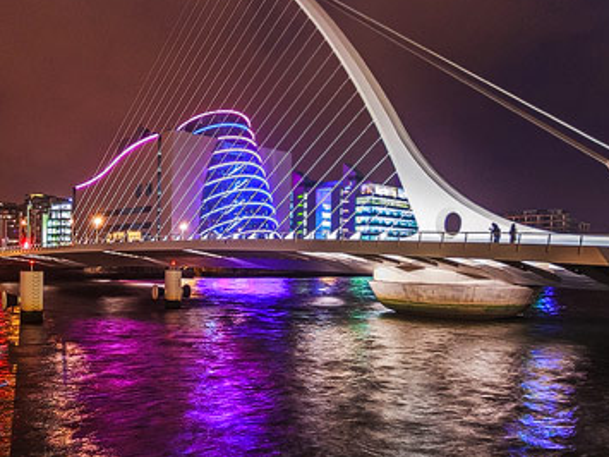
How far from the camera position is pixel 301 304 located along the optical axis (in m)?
40.0

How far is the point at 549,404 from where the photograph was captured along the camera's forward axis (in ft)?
40.3

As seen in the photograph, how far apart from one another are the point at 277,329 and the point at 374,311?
10209 millimetres

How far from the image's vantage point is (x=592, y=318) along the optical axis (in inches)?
1336

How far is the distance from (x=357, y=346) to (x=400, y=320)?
941cm

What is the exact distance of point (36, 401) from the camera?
36.4 feet

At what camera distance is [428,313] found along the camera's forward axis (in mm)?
30976

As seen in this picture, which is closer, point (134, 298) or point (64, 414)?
point (64, 414)

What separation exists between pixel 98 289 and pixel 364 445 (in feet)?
165

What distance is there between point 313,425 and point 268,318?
20.3 m

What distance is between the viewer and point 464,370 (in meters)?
16.0

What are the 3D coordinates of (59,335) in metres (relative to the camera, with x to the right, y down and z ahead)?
(-8.82, 3.87, 21.60)

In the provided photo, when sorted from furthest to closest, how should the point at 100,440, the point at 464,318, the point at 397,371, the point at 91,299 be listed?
the point at 91,299 → the point at 464,318 → the point at 397,371 → the point at 100,440

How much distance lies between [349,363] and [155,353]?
5691 millimetres

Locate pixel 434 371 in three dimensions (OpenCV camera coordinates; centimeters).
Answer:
(314, 351, 1560)

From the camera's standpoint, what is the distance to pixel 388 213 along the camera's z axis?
80129 millimetres

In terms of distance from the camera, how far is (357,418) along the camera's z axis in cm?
1057

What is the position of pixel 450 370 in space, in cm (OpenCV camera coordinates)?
(357, 353, 1589)

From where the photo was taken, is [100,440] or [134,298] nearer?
[100,440]

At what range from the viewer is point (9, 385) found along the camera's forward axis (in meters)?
12.5

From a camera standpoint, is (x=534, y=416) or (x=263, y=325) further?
(x=263, y=325)

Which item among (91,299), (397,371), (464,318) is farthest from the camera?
(91,299)

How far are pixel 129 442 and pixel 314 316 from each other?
23.1 meters
